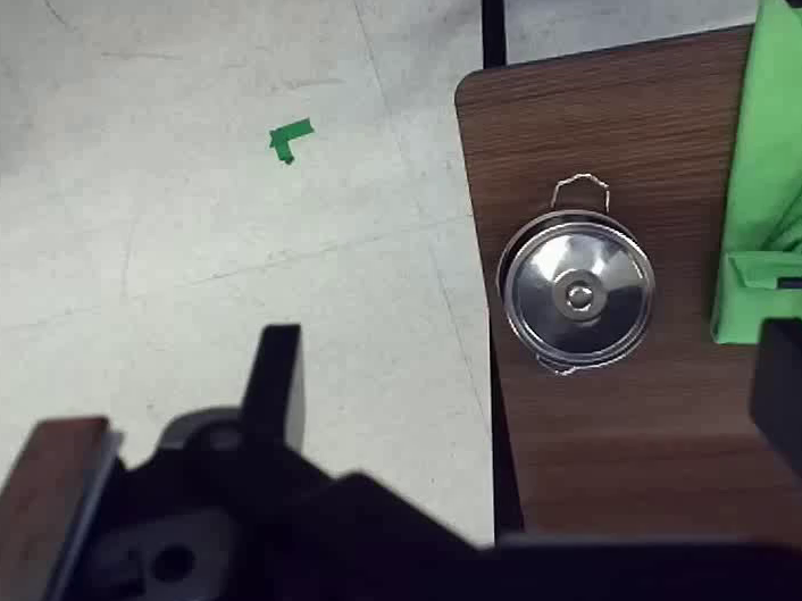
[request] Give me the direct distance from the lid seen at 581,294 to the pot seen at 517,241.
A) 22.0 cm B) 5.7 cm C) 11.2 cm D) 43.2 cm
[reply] B
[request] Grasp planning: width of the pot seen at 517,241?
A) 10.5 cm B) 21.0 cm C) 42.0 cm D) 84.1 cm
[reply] A
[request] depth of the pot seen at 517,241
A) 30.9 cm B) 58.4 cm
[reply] B
